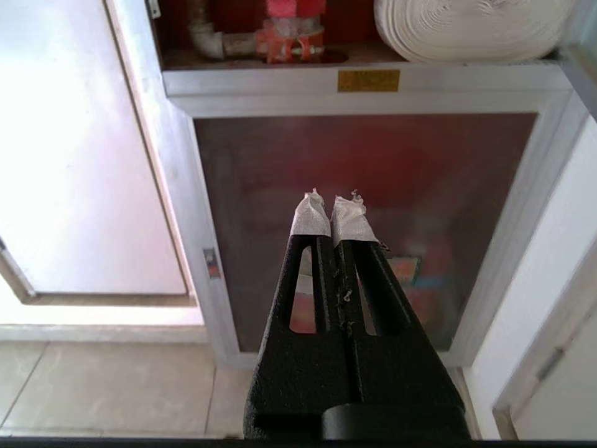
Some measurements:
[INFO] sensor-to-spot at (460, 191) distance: 28.3 inches
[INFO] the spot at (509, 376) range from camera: 33.9 inches
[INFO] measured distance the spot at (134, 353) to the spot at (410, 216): 41.5 inches
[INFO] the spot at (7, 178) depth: 38.8 inches
